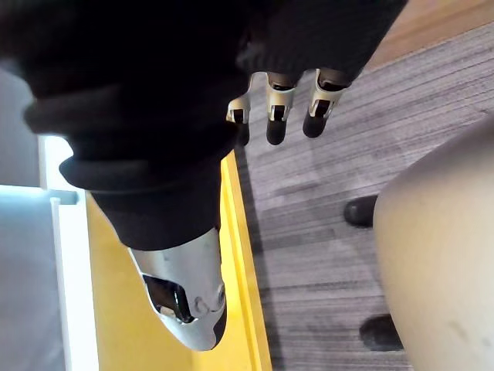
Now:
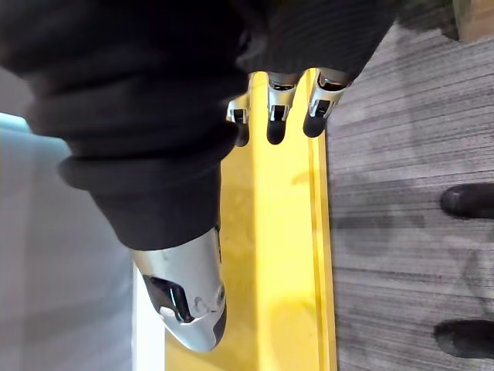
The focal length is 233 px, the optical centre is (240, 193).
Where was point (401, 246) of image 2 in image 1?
[321, 258]
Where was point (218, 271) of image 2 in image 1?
on the gripper
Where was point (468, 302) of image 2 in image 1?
[381, 301]
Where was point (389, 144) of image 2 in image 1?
[297, 168]
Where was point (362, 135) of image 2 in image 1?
[275, 162]
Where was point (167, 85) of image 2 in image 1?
on the gripper
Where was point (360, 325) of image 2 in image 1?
[299, 341]
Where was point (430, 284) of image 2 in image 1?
[349, 290]
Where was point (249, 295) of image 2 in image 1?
hidden
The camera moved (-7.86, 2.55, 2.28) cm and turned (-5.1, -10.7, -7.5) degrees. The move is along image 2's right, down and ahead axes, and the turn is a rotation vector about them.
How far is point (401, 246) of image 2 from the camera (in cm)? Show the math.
In image 1: (321, 258)
Lens distortion: small
With the camera's turn undone = (321, 258) rotated by (5.1, 10.7, 7.5) degrees = (362, 254)
Disparity in x = 362 - 401 = -39 px
Pixels from centre = 362 - 240 = 122 px
Depth = (focal length * move right - pixels from centre * move ahead) / disparity = (233 * (-7.86) - 122 * 2.28) / (-39) = (-1831.38 - 278.16) / (-39) = -2109.54 / (-39) = 54.1 cm
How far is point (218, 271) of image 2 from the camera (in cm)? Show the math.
In image 1: it moves with the camera, so can't triangulate
Depth by eye ≈ 7.3 cm
